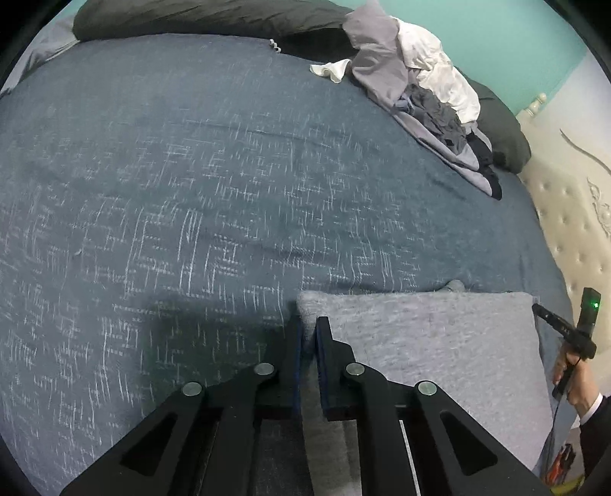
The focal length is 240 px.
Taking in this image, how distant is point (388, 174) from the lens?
0.251m

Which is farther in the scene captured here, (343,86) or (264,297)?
(343,86)

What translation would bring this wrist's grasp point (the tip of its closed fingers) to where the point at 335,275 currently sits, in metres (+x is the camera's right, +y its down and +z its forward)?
(0.019, -0.025, 0.025)

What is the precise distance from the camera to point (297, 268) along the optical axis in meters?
0.147

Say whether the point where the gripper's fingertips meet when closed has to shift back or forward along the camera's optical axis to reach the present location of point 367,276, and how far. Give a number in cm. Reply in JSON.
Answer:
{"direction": "forward", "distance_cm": 3.6}

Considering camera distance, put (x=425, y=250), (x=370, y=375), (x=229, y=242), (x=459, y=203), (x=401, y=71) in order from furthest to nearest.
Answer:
(x=401, y=71), (x=459, y=203), (x=425, y=250), (x=229, y=242), (x=370, y=375)

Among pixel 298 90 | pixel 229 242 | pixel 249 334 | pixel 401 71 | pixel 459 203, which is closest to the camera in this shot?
pixel 249 334

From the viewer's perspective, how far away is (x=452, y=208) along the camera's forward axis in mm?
295

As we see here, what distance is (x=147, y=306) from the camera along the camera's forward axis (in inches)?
3.95

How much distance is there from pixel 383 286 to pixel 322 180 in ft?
0.337

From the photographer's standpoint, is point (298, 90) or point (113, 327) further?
point (298, 90)

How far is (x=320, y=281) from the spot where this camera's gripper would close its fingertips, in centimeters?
3.0

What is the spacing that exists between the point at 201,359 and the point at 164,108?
0.231 meters

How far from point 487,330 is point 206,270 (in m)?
0.269

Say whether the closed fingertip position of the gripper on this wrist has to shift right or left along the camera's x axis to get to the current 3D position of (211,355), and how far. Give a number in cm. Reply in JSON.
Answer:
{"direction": "left", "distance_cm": 4.7}

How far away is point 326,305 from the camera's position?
0.439 feet

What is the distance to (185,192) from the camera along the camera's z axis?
0.455 ft

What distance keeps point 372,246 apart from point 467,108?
718 mm

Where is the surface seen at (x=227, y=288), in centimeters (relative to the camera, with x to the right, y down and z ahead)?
(-4.4, 1.5, 12.3)

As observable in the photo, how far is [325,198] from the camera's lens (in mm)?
186

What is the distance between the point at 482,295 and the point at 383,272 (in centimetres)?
14.7

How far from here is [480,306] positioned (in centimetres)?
19.9

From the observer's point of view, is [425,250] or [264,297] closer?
[264,297]

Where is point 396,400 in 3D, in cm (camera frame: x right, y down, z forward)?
(3.0, 4.6, 6.4)

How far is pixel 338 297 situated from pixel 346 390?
0.073 meters

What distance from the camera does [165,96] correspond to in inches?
6.92

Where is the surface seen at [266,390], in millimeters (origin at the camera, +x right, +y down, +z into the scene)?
(-13, 43, 69)
